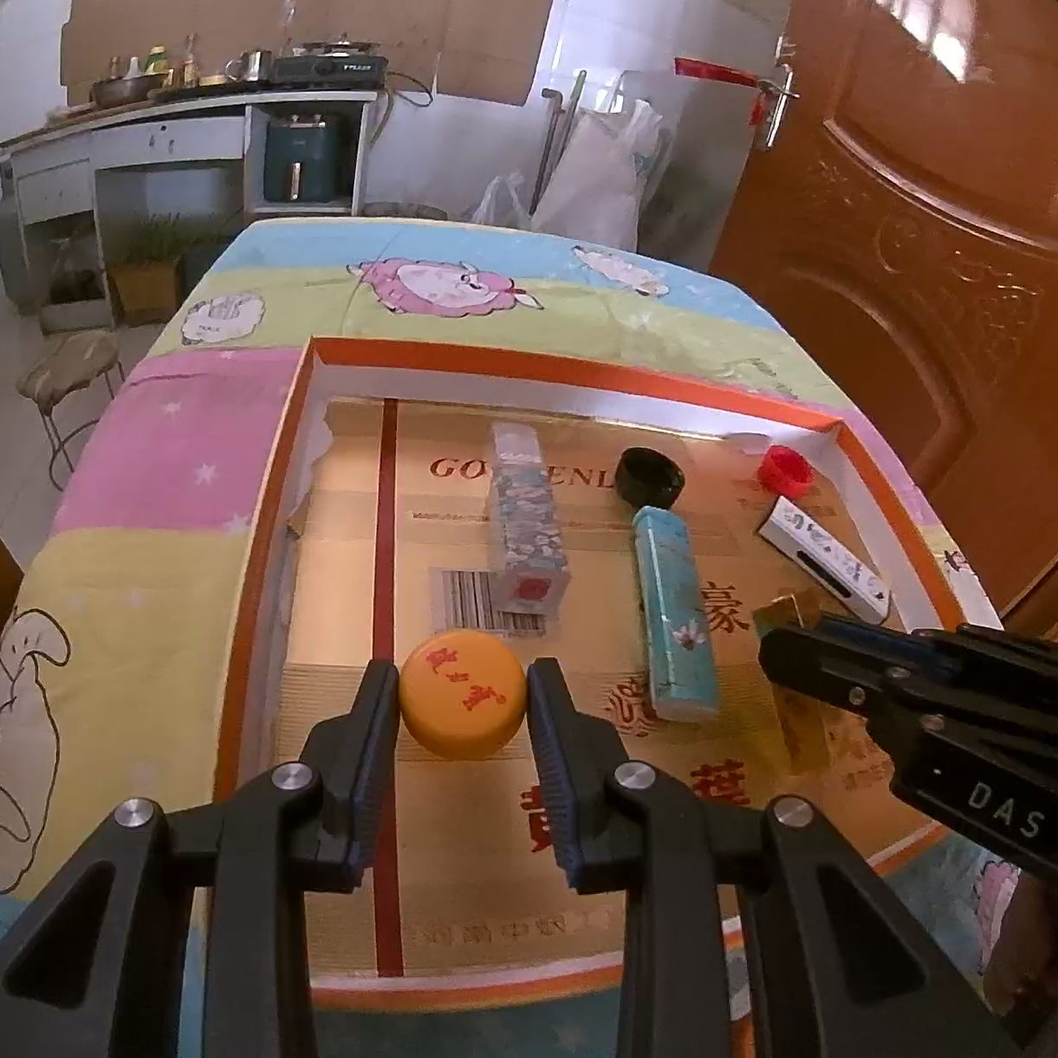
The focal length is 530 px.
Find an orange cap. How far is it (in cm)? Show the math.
Location: (460, 693)
Edge pixels: (462, 630), (462, 760)
Size in the image = 760 - 630 = 130 px
Actual size ~ 3.0 cm
Distance from the camera = focal length * actual size / size in the image = 530 * 3.0 / 130 = 12.2 cm
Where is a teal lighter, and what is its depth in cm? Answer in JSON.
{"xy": [669, 614], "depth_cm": 16.3}
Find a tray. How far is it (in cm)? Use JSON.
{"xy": [556, 369], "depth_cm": 23.2}
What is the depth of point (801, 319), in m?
0.68
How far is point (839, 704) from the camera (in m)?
0.12
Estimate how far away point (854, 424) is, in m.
0.34
